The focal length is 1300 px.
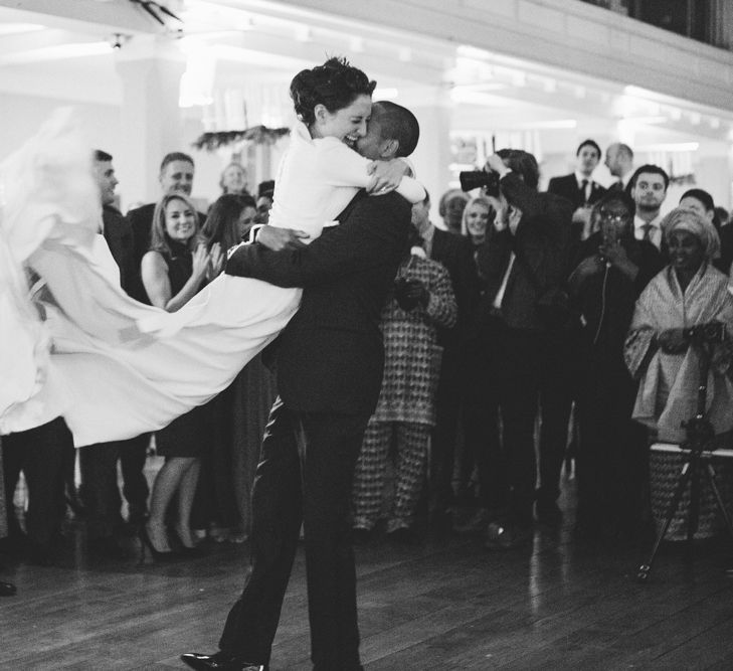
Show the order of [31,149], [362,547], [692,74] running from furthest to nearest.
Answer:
[692,74], [362,547], [31,149]

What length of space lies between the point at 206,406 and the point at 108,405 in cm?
206

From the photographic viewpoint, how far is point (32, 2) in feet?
28.3

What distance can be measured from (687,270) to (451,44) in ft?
20.0

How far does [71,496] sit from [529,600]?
2.78 metres

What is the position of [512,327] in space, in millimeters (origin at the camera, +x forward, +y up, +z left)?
(5938, 37, -667)

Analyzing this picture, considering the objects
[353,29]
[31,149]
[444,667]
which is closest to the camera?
[31,149]

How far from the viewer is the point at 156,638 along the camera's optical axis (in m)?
4.29

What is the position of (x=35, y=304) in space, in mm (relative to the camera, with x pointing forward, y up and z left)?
(3525, 85, 898)

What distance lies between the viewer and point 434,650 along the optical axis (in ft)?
13.6

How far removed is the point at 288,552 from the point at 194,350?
0.64 meters

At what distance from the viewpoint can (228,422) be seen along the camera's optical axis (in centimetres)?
583

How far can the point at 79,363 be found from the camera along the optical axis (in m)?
3.61

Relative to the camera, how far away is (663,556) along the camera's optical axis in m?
5.66

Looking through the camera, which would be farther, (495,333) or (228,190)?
(228,190)

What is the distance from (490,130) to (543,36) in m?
5.10

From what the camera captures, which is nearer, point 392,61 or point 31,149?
point 31,149

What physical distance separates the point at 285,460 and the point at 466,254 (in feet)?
9.50

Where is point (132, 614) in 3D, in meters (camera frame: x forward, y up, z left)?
(4.60, -0.99, 0.83)

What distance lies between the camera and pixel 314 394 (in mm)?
3539

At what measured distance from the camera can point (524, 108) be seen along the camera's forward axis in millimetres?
15906

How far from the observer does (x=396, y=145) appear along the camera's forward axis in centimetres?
377

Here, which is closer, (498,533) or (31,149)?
(31,149)
